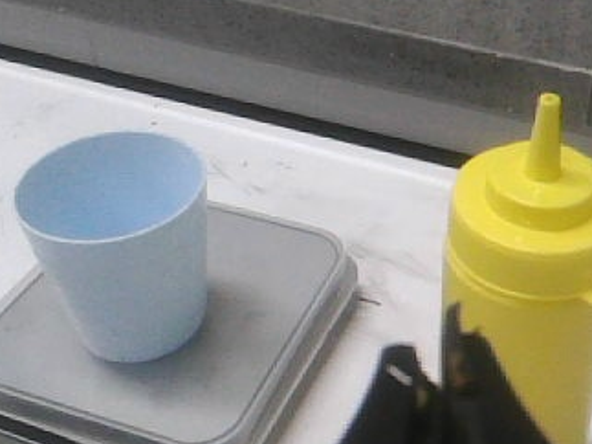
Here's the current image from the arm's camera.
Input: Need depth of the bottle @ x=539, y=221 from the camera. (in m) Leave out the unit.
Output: 0.292
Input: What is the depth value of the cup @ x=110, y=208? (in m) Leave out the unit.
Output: 0.400
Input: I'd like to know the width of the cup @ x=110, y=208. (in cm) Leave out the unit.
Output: 6.6
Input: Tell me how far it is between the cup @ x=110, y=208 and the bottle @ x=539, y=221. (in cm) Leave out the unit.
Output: 20.6
